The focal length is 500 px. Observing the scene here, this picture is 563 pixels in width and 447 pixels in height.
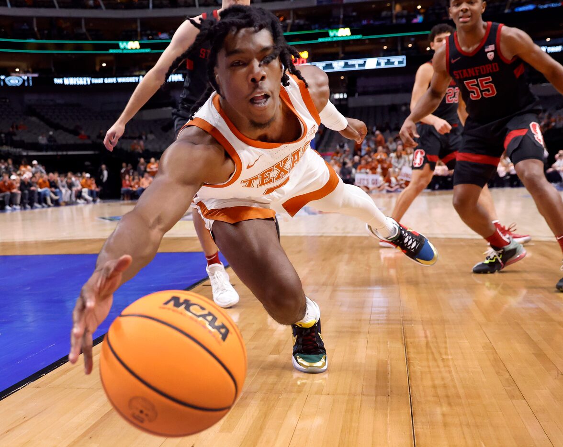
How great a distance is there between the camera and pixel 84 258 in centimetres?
509

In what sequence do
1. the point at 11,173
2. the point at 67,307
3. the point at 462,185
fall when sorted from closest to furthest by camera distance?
the point at 67,307
the point at 462,185
the point at 11,173

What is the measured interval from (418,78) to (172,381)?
4.91 meters

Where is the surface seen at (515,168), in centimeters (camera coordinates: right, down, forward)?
(163, -38, 346)

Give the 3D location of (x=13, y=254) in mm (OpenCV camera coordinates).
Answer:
(-3002, 351, 5555)

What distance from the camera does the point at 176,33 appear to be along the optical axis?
2.93 m

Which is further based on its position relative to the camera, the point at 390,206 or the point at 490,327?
the point at 390,206

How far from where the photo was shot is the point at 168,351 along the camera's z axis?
4.12 feet

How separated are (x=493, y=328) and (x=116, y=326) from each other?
1.99m

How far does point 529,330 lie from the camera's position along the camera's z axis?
2496mm

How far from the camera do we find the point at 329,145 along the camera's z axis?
25156 millimetres

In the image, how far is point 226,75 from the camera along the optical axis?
1909mm

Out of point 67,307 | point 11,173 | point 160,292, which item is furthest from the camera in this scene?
point 11,173

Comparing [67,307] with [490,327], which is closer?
[490,327]

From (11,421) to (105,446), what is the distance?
0.41 metres

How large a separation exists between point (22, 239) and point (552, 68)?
6772 millimetres

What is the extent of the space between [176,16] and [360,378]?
30135mm

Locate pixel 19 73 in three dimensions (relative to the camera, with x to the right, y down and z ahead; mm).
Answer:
(-15375, -8820, 29125)

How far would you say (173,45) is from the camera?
2.96m

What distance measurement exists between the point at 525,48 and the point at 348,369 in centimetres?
252

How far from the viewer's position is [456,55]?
11.7ft

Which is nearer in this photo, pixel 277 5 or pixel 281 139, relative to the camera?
pixel 281 139

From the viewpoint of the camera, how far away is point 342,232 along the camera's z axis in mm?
6633
